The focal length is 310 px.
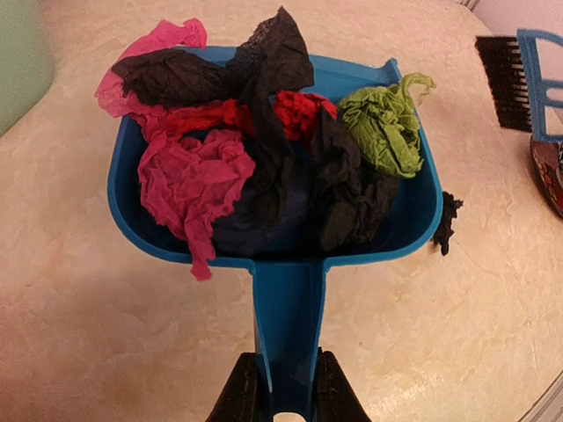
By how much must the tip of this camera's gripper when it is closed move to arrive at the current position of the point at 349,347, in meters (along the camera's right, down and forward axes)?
(0.046, 0.045, 0.108)

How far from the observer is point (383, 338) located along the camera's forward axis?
0.685ft

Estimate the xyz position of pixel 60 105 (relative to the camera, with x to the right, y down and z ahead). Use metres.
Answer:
(-0.218, -0.104, 0.239)

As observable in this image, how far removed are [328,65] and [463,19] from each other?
25.20 inches

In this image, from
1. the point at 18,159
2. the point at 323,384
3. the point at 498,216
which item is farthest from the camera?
the point at 498,216

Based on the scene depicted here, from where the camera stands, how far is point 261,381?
77mm

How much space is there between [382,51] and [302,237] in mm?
368

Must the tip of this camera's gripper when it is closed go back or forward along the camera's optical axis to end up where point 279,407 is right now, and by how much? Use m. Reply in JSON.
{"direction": "back", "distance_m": 0.018}

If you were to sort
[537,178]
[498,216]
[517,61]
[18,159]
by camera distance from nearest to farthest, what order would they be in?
[517,61]
[18,159]
[498,216]
[537,178]

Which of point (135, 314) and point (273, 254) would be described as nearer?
point (273, 254)

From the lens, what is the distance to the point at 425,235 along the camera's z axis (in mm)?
97

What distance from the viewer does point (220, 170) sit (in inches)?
3.35

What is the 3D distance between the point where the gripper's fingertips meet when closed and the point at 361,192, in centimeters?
6.2

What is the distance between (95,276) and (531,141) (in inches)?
20.94

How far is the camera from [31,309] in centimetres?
16.6

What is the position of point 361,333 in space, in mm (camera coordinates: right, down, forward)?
(57, 88, 208)

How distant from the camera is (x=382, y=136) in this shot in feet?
0.337

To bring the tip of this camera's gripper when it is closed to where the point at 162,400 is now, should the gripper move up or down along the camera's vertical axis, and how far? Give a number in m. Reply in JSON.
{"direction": "down", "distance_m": 0.071}

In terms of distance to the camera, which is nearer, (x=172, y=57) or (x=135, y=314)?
(x=172, y=57)

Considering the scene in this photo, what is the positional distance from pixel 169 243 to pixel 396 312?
0.622 feet

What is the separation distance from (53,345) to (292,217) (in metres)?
0.199

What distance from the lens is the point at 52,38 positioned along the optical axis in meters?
0.277

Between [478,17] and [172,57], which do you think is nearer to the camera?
[172,57]

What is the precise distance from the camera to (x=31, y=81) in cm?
20.9

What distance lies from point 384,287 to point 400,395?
86 mm

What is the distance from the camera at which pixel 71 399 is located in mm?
149

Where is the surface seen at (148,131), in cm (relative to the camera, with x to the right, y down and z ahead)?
(-4.5, -2.7, 9.6)
